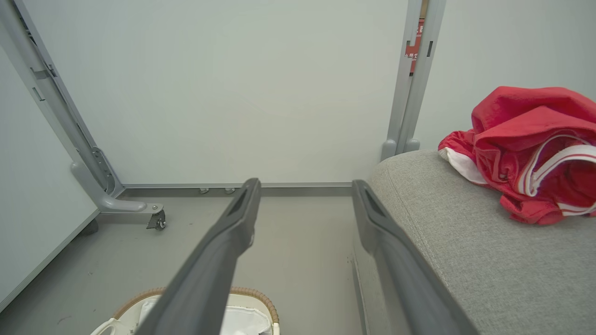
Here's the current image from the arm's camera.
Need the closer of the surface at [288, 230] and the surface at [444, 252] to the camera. The surface at [444, 252].
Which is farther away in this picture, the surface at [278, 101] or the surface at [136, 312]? The surface at [278, 101].
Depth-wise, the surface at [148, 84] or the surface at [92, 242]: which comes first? The surface at [148, 84].
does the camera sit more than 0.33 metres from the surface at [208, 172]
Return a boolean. True
